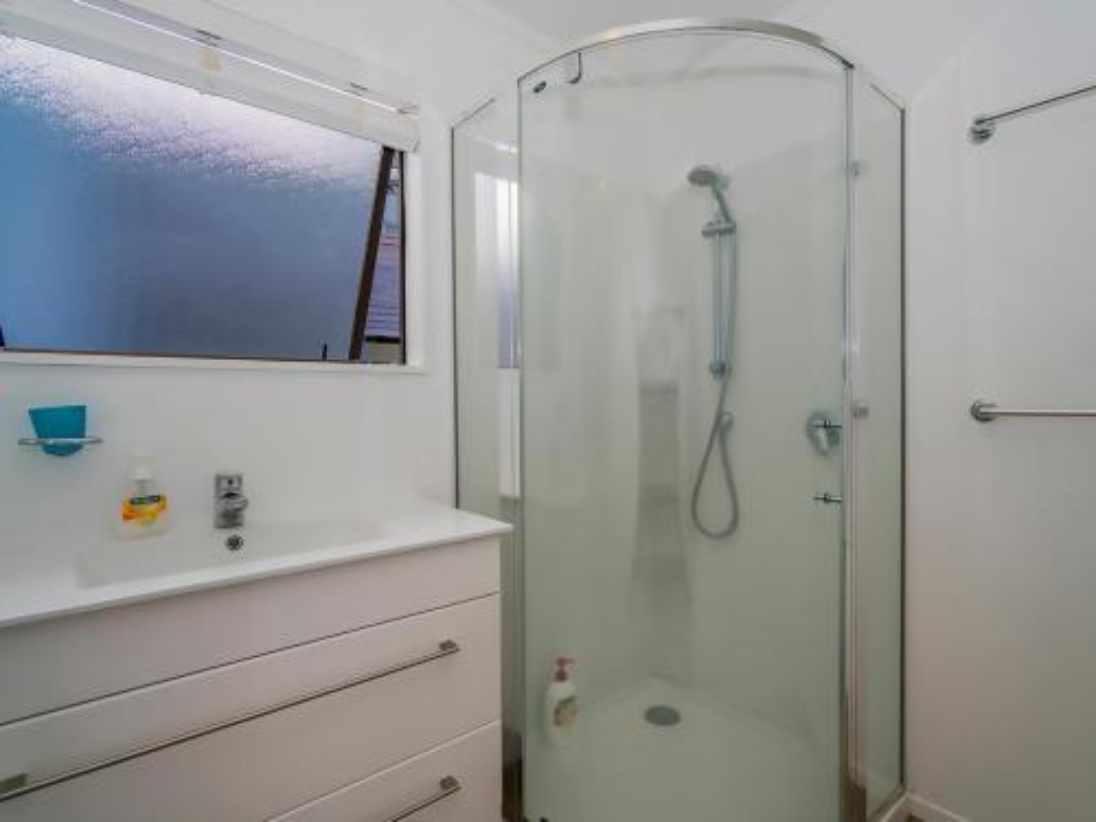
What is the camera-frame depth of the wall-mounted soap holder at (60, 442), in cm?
113.9
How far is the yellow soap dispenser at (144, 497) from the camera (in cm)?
125.6
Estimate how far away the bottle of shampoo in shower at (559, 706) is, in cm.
151.5
